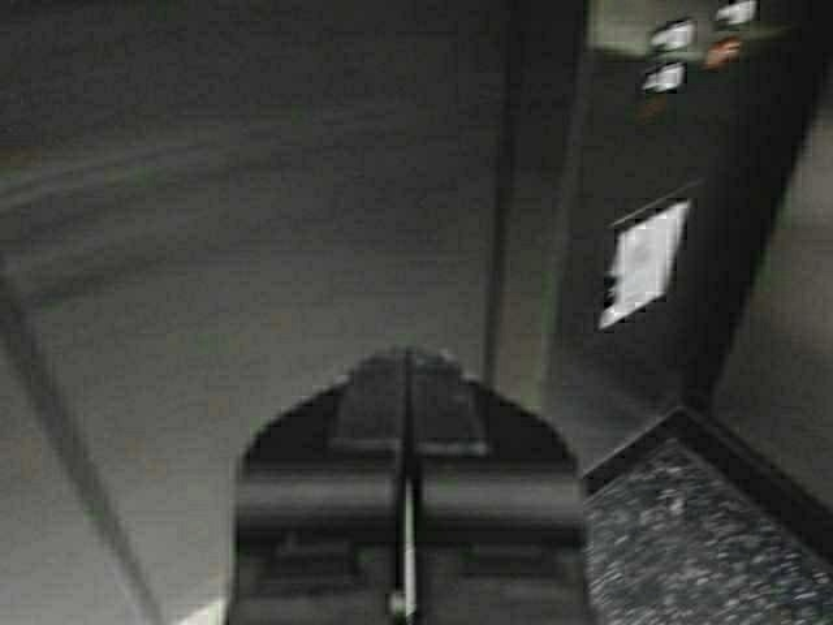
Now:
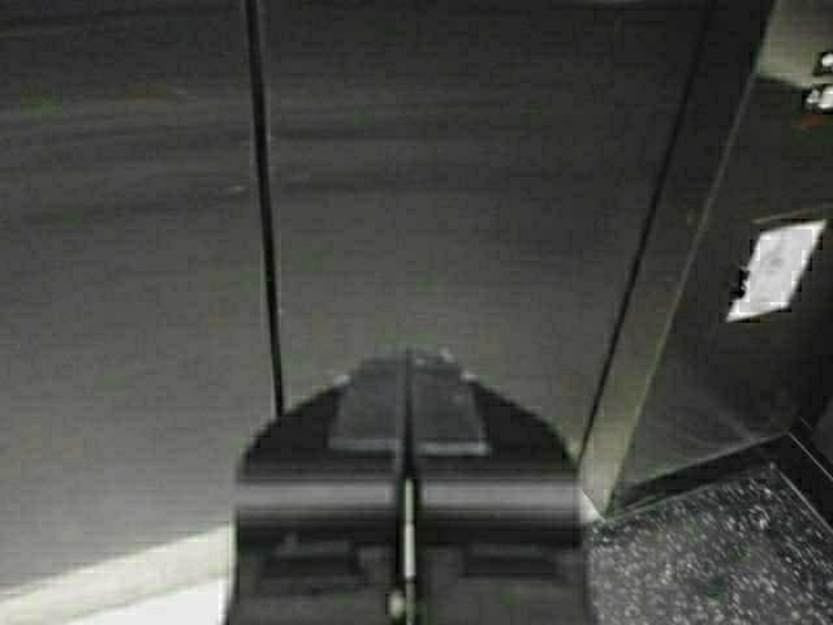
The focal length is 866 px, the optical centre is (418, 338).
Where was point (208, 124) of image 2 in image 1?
out of view
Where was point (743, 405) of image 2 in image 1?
[634, 397]
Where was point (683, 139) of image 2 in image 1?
[515, 149]
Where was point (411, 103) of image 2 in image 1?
[171, 193]
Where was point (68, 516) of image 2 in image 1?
out of view
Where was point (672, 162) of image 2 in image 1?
[507, 175]
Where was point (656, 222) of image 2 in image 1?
[503, 241]
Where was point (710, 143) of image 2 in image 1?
[545, 152]
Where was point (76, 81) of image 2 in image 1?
out of view
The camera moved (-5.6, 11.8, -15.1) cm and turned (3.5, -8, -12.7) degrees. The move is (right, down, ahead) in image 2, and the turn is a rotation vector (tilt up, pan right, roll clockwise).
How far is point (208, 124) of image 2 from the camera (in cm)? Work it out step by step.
Match in image 1: out of view, so can't triangulate
Depth ≈ 70.3 cm
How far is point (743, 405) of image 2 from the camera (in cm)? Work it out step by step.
Match in image 1: (634, 397)
Lens distortion: small
With the camera's turn undone = (634, 397) rotated by (-3.5, 8, 12.7) degrees = (744, 516)
Disparity in y = 516 − 405 = 111 px
Pixels from centre = 516 − 338 = 178 px
Depth = (focal length × move down − pixels from centre × move ahead) / disparity = (866 × 11.8 − 178 × (-15.1)) / 111 = (10218.8 − (-2687.8)) / 111 = 12906.6 / 111 = 116.3 cm
